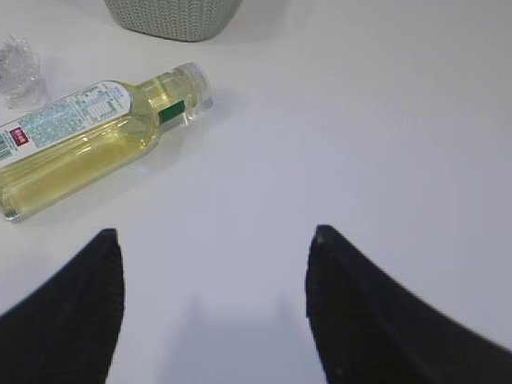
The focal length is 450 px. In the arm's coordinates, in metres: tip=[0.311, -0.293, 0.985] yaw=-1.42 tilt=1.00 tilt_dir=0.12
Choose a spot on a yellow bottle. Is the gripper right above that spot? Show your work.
Yellow bottle: pixel (46, 154)
Spot straight below the gripper: (190, 360)
Error right in the image: about -0.111 m
Error up in the image: about 0.134 m
Image right, in the arm's axes = (cos(yaw), sin(yaw)) = (cos(-1.42), sin(-1.42)) = (0.150, -0.989)
Image up, in the arm's axes = (-sin(yaw), cos(yaw)) = (0.989, 0.150)
Move = error right * image right + error up * image up = -0.111 * (0.150, -0.989) + 0.134 * (0.989, 0.150) = (0.116, 0.130) m
Goal = tip + move = (0.311, -0.293) + (0.116, 0.130) = (0.427, -0.163) m
Length of the move = sqrt(0.116^2 + 0.130^2) = 0.174 m
Lined up (within 0.02 m)? 0.174 >= 0.02, so no
